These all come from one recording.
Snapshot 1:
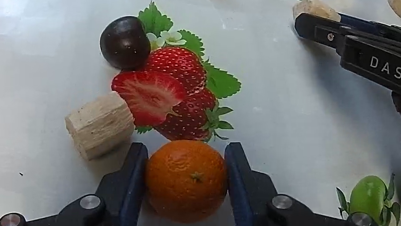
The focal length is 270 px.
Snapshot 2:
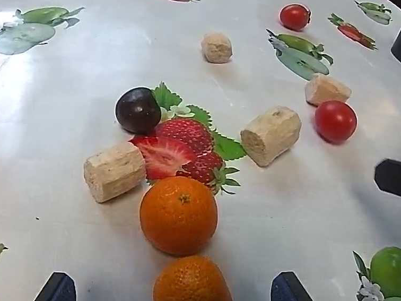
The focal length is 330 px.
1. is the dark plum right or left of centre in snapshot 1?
left
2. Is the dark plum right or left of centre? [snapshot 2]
left
